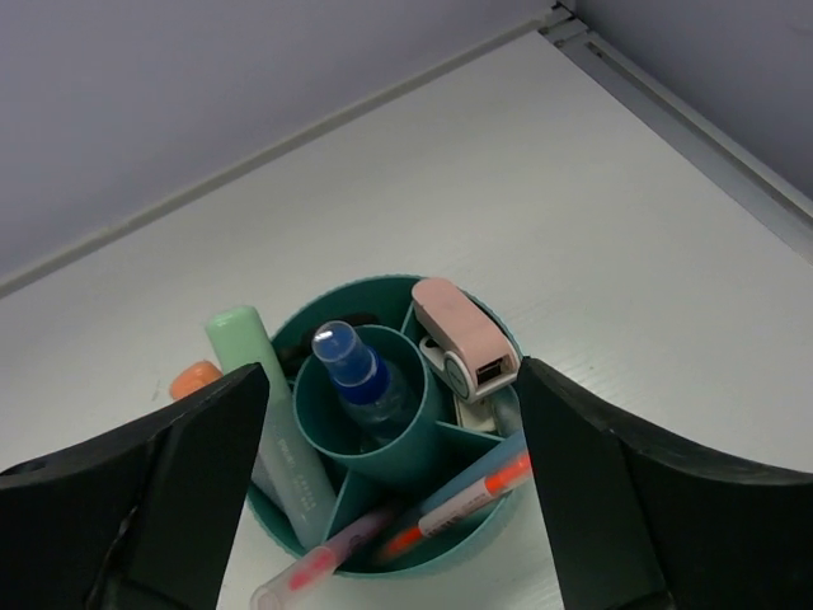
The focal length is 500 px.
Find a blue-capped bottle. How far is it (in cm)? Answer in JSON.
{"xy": [379, 400], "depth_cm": 21.5}
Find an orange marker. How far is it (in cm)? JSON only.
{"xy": [201, 374], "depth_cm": 22.3}
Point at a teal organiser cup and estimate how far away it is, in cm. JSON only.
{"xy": [433, 450], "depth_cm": 23.3}
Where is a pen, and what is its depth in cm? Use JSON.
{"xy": [510, 477], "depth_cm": 19.9}
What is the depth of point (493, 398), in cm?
23.0
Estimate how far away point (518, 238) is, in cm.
38.0
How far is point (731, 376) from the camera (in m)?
0.297
